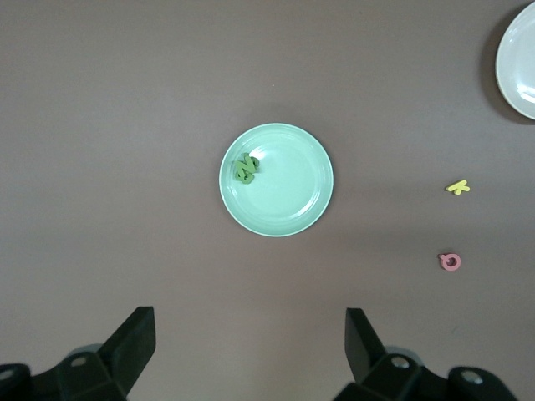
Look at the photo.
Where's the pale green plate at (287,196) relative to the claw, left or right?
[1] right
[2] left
[1] right
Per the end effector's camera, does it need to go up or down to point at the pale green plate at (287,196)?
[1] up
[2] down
[1] up
